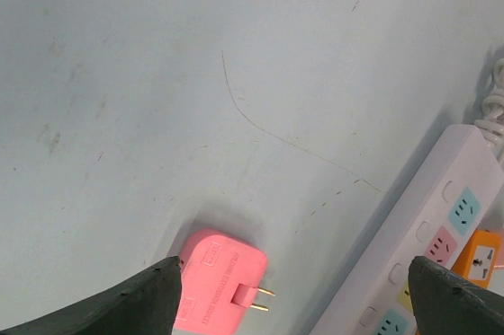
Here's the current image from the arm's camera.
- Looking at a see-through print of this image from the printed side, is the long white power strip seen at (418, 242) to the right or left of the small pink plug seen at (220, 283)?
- Right
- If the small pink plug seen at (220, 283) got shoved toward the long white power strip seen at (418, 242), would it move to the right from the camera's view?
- Yes
